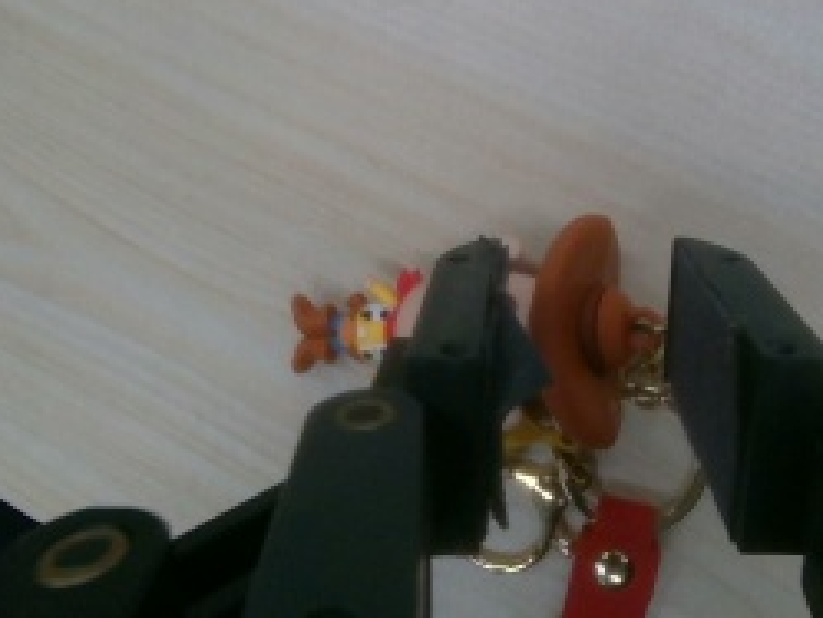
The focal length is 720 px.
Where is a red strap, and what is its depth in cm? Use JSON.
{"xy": [606, 603], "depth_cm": 14.8}
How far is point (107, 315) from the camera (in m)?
0.164
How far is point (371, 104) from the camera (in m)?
0.151
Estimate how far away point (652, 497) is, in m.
0.150
